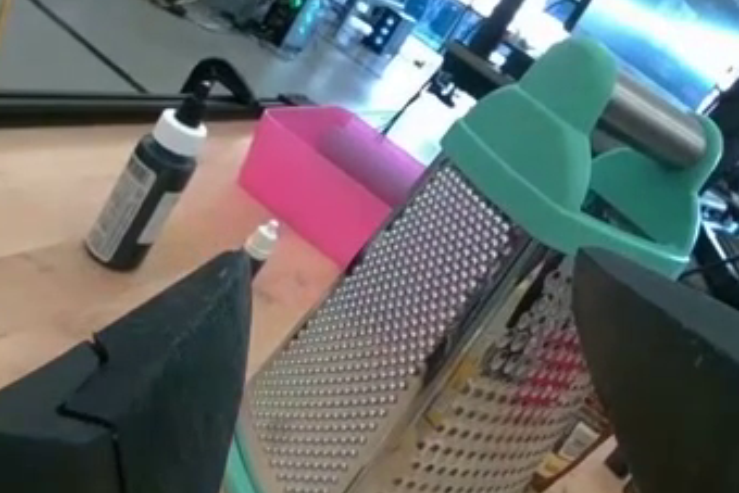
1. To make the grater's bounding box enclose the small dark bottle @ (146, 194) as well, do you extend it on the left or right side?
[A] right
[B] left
B
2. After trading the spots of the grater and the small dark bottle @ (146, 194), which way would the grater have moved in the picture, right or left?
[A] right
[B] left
B
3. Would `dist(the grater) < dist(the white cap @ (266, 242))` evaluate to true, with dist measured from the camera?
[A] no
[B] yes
B
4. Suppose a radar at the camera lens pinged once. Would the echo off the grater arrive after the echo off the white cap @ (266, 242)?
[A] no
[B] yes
A
